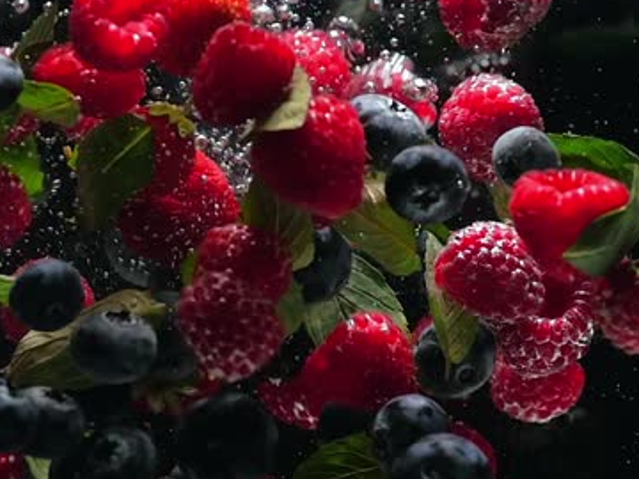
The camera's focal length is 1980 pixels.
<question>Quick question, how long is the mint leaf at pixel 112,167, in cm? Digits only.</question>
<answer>2.1</answer>
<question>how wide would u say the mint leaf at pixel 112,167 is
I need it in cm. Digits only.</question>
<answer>1.4</answer>
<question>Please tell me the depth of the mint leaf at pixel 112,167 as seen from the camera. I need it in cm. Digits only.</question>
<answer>34.9</answer>
